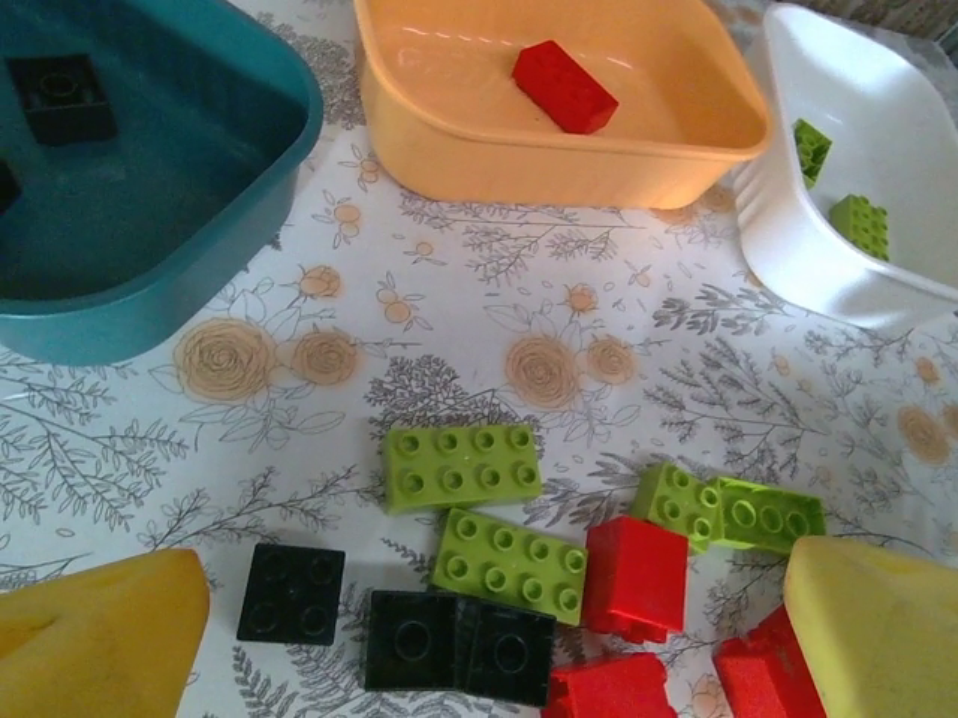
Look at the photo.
With image rows numbered from the top starting at zero, is the row number of the green brick @ (x=494, y=560) smaller than that of the lime green lego @ (x=856, y=217)?

No.

An instruction says 'move ___ from the lime green lego @ (x=856, y=217) to reach the green brick @ (x=494, y=560)' in the camera's view. Which word would make it wrong, right or left?

Right.

Discarding the one that sits higher in the picture, which of the green brick @ (x=494, y=560) or the lime green lego @ (x=856, y=217) is kept?

The green brick.

If I crop the image to keep only what lies right of the gripper, will the lime green lego @ (x=856, y=217) still be in the crop?

Yes.

If something moved straight from the lens to each object at the same pace, which trip, to the lime green lego @ (x=856, y=217) or the green brick @ (x=494, y=560), would be slower?

The lime green lego.

